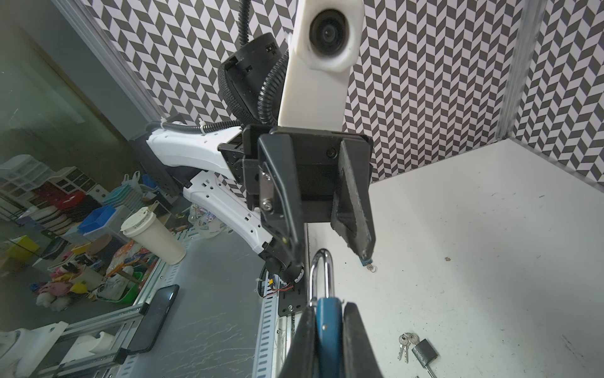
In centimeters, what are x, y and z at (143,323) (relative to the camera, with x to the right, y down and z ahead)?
(-49.0, 31.1, 56.6)

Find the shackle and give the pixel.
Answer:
[321,272]

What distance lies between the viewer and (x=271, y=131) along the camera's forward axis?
0.412 ft

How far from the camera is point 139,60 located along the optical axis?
0.502m

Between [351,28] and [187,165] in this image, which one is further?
[187,165]

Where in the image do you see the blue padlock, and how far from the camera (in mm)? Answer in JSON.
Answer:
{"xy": [328, 327], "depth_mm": 74}

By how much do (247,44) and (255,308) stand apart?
1.687ft

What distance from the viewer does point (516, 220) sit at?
0.485m

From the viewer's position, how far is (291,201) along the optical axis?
99 mm

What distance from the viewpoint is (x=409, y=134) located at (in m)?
0.693

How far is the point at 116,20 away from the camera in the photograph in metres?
0.459

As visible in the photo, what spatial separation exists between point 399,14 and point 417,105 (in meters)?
0.226

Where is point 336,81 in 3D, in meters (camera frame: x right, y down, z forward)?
(0.007, -0.068, 0.128)

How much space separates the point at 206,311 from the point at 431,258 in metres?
0.577

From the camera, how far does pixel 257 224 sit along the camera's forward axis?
1.445 ft

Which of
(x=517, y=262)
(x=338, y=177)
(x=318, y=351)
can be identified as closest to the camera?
(x=318, y=351)

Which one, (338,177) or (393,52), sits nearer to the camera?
(338,177)

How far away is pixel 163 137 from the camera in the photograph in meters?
0.334

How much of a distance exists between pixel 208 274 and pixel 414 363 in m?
0.576
